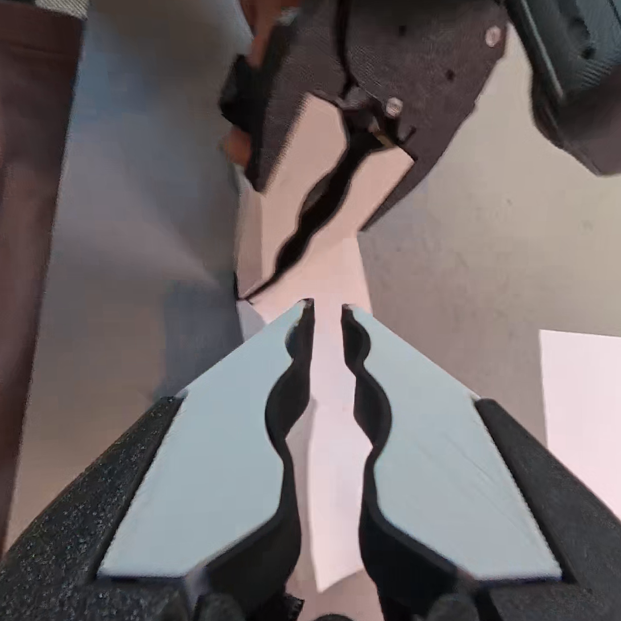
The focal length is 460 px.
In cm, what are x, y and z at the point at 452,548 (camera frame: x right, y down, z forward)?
(2.1, 3.5, 6.3)

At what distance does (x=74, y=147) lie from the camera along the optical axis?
0.754 feet

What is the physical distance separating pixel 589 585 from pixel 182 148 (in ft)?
0.809

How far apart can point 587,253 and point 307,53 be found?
27.4 cm

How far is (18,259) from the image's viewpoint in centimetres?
23.2

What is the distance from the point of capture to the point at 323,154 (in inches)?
7.31

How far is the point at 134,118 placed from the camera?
24.3 cm

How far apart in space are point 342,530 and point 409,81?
0.676 feet

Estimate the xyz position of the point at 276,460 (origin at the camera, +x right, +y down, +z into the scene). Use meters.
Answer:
(-0.006, 0.027, 0.079)

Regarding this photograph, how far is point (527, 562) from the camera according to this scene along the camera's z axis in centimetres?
6.0

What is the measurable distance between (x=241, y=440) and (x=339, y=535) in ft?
0.569

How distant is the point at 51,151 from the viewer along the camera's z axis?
254 millimetres

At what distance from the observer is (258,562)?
0.214ft

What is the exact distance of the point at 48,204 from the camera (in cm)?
24.5

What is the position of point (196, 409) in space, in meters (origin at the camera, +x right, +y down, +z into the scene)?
(-0.023, 0.021, 0.093)

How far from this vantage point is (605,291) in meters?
0.332
